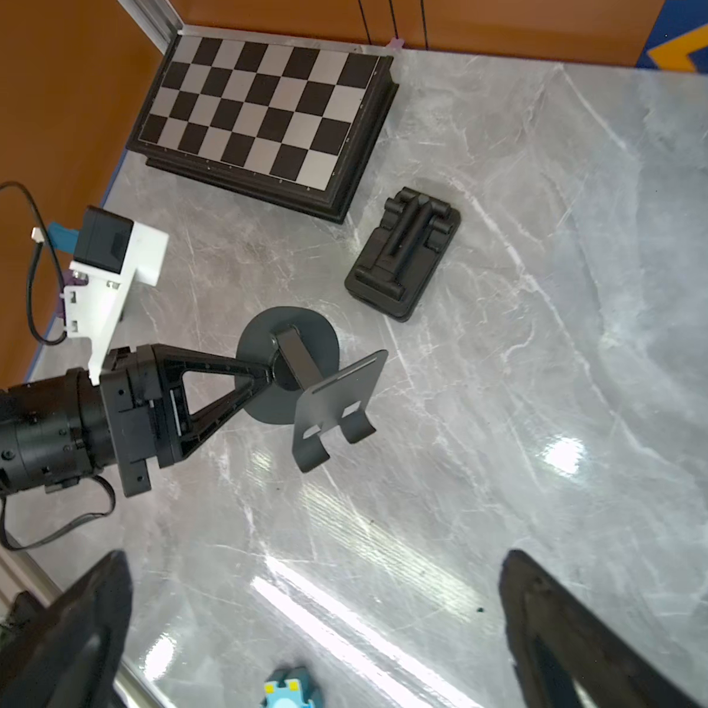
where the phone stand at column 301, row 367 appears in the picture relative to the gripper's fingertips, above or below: above
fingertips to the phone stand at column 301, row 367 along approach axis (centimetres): 16.7
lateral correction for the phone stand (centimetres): left: 1.1
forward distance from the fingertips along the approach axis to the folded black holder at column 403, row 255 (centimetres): 30.4
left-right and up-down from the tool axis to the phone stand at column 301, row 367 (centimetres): left: 1.1, down: 4.2
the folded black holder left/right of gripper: right
